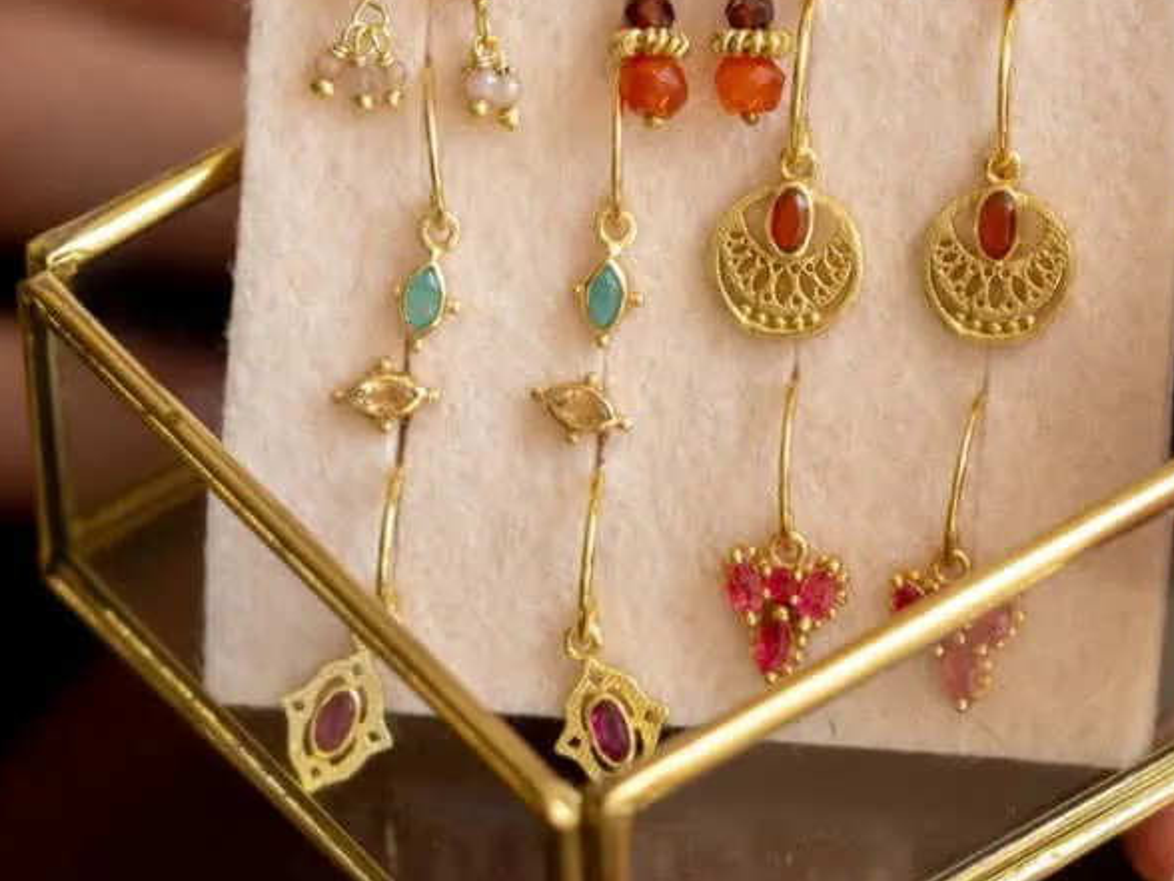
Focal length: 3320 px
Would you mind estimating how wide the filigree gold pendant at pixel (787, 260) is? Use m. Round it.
0.01 m
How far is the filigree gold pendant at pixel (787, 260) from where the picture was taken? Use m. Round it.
0.22 m
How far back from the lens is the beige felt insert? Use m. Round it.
0.22 m
